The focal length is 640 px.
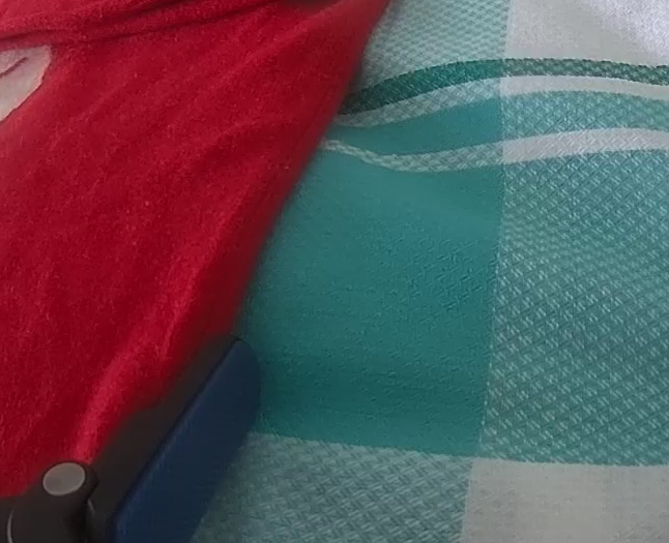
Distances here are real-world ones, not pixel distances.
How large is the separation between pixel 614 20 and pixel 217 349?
12.0 centimetres

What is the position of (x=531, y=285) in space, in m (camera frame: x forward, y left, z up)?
(0.107, -0.034, -0.003)

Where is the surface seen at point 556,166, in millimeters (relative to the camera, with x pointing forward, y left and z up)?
(124, -45, 21)

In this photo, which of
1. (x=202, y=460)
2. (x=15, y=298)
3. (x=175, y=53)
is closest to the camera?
(x=202, y=460)

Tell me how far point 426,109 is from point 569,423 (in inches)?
3.33

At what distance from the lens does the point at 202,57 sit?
17.3 centimetres

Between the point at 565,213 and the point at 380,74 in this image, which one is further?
the point at 380,74

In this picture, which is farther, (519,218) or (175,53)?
(175,53)

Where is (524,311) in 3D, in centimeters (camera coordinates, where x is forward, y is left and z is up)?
(10.5, -3.2, -0.7)

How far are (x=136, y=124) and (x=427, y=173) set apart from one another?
0.272ft

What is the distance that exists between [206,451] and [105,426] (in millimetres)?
29

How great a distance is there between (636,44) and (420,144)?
57mm

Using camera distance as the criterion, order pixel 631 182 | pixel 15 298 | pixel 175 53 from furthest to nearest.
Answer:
pixel 175 53
pixel 15 298
pixel 631 182

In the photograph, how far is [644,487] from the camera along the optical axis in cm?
8.1

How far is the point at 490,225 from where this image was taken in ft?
0.391

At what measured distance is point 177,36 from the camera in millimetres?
187

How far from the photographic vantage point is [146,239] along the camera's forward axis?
0.451 ft

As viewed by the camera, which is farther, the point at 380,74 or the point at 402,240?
the point at 380,74

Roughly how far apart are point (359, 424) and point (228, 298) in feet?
0.125

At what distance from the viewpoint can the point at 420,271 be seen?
0.117m

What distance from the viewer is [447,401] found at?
100 mm

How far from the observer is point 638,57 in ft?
0.426

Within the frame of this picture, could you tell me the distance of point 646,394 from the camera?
88 millimetres
